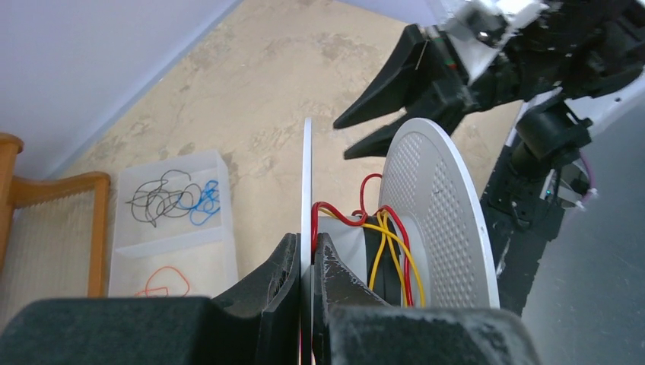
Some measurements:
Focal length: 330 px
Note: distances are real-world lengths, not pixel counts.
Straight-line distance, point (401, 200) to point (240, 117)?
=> roughly 52.9cm
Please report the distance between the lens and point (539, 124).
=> roughly 44.9cm
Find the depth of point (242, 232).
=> roughly 55.0cm
